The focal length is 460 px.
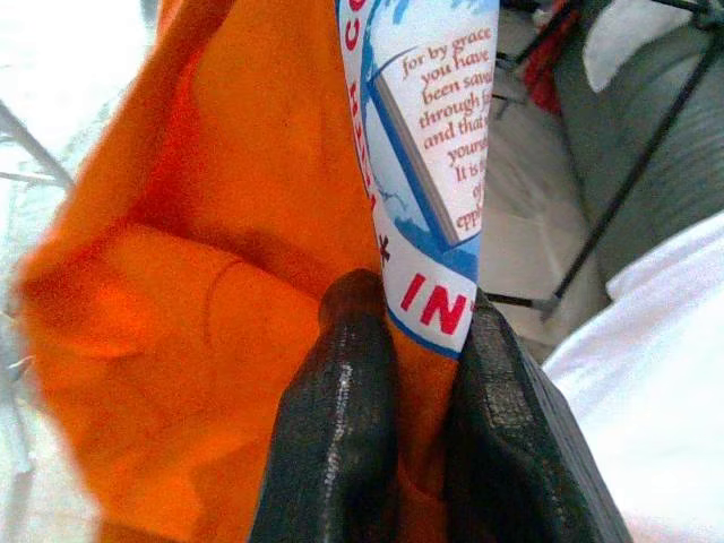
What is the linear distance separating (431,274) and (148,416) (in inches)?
3.65

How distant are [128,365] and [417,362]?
8.7 cm

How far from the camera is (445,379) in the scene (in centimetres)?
6.3

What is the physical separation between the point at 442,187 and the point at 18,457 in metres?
0.804

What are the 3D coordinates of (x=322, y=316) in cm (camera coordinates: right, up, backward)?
(-0.7, -0.9, -8.0)

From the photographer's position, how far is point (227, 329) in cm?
11.2

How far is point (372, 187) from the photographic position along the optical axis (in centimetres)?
6.3

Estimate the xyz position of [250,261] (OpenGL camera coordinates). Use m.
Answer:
(-0.028, 0.001, -0.116)

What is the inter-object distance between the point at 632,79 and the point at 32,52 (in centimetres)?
121.6

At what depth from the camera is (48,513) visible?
24.19 inches

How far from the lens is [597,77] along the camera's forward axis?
904 mm

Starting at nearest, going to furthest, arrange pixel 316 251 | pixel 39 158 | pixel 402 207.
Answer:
pixel 402 207, pixel 316 251, pixel 39 158

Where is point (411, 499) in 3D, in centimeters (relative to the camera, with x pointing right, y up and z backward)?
(0.7, -3.3, -6.4)

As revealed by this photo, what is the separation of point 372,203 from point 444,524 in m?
0.046

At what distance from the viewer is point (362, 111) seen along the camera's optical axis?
0.062 meters

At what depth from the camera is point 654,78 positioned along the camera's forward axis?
80.4 centimetres

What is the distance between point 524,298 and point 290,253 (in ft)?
2.801

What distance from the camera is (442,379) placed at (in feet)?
0.208

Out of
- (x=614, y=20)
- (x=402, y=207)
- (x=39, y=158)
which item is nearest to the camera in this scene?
(x=402, y=207)

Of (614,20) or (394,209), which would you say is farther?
(614,20)

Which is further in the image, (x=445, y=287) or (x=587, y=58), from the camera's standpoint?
(x=587, y=58)

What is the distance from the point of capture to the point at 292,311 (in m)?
0.107
